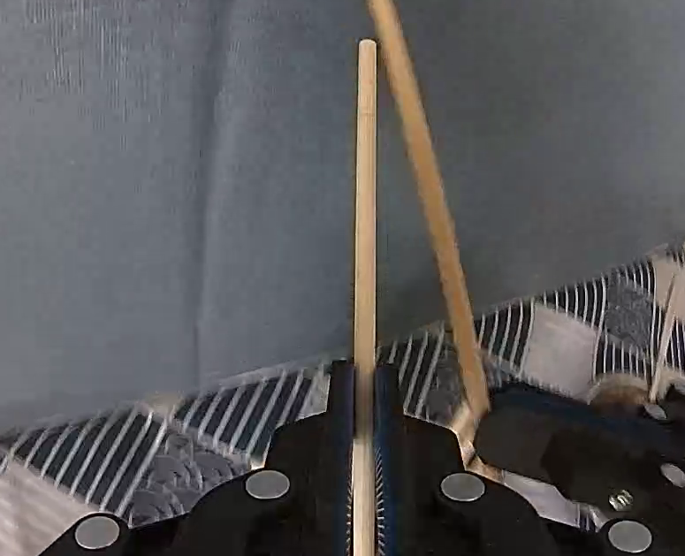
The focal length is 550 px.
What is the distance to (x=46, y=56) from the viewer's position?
102 millimetres

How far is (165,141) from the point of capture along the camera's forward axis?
0.470 ft

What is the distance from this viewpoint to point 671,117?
25.5 centimetres

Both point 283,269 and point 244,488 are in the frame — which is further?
point 283,269

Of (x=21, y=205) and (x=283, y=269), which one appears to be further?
(x=283, y=269)

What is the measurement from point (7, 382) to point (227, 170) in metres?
0.17

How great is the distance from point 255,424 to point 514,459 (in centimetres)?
22.6

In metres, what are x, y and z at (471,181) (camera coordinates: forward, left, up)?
(0.234, -0.057, 0.042)

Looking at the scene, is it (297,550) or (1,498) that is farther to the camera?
(1,498)

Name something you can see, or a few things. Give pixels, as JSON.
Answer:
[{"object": "chopstick", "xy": [366, 236]}]

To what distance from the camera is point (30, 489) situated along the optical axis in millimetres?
264

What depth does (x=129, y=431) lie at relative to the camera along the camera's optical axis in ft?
1.00

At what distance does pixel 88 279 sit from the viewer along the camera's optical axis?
0.19 meters

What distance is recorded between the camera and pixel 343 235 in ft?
0.77

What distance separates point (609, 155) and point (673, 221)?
0.25 meters

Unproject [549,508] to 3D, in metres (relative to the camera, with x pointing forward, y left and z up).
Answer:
(0.341, -0.144, -0.165)

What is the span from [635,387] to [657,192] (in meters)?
0.16

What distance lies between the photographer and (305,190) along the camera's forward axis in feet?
0.63
